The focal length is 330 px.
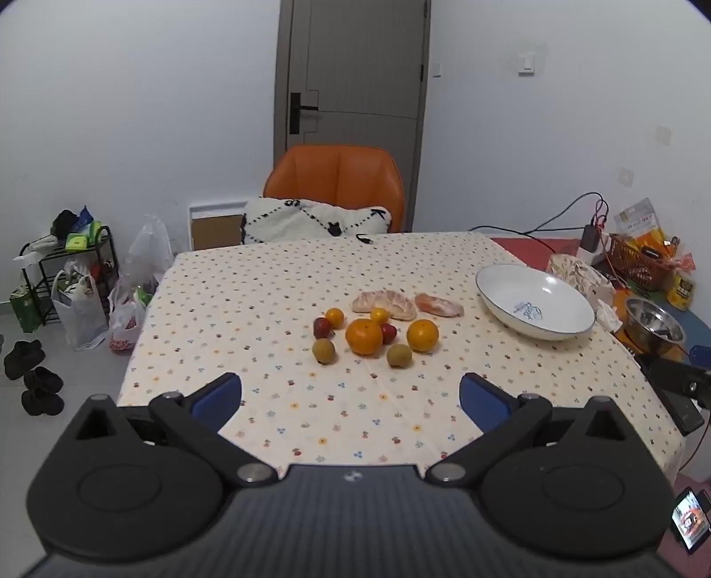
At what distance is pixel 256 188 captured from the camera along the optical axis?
5.636 ft

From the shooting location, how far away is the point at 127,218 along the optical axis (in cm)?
152.3

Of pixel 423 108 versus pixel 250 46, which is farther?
pixel 423 108

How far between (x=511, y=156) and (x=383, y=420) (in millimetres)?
1306

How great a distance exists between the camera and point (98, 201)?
1406mm

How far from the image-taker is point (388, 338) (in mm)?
393

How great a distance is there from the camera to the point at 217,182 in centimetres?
162.7

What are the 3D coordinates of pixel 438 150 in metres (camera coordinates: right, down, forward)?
(0.487, -0.823, 1.693)

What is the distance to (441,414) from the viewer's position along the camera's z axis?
0.307 meters

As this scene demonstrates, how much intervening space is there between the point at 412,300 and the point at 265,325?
21.7 centimetres

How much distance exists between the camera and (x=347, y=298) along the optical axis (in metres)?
0.488

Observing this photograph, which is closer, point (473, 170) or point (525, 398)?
point (525, 398)

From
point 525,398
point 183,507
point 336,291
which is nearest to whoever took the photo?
point 183,507

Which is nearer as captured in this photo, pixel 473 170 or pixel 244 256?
pixel 244 256

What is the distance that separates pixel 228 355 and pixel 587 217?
113.3 cm

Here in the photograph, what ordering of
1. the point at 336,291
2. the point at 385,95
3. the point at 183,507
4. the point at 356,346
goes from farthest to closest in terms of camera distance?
1. the point at 385,95
2. the point at 336,291
3. the point at 356,346
4. the point at 183,507

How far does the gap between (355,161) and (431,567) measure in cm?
115.9

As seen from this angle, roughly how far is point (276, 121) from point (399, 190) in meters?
0.964

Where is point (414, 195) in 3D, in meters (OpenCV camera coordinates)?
(0.395, -0.644, 2.014)

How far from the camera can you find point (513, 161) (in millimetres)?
1186

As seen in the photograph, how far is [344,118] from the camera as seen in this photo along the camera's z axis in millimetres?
1653

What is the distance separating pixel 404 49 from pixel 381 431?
6.581ft

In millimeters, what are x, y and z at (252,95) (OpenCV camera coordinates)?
(-523, -1056, 1448)
